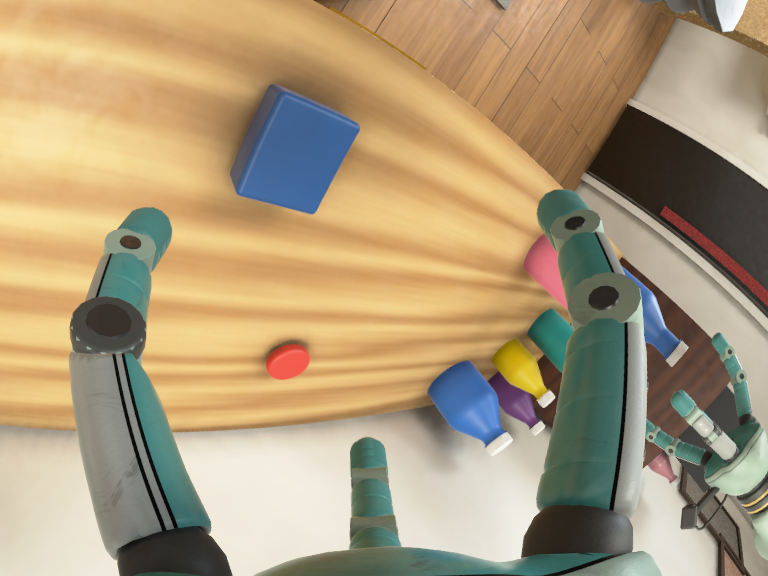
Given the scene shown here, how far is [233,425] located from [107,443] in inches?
16.89

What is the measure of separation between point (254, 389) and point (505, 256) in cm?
35.9

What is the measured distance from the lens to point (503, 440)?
1.757 ft

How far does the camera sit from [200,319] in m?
0.293

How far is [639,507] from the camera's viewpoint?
28.11 inches

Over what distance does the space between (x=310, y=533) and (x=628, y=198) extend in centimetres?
236.3

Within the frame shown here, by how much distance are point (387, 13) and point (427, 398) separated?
3.732 feet

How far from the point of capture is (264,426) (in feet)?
1.483

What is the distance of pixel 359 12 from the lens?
35.98 inches

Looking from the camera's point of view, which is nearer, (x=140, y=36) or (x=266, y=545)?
(x=140, y=36)

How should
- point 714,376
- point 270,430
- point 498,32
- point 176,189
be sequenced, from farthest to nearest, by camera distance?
1. point 498,32
2. point 714,376
3. point 270,430
4. point 176,189

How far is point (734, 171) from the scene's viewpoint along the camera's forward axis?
131.0 cm

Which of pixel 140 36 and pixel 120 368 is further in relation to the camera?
pixel 140 36

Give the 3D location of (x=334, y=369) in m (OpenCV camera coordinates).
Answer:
(-0.061, 0.101, 0.442)

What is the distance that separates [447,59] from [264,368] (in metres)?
1.278

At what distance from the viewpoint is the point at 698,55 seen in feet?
4.682

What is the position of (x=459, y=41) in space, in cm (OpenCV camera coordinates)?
(28.2, -92.0, 112.8)

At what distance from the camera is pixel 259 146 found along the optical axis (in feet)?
0.630

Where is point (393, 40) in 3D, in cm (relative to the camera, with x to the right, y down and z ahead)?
(3.2, -82.9, 102.9)

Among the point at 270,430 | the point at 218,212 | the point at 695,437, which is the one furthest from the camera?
the point at 695,437

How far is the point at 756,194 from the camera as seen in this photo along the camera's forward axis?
121.0 cm

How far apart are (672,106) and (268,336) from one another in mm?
2647
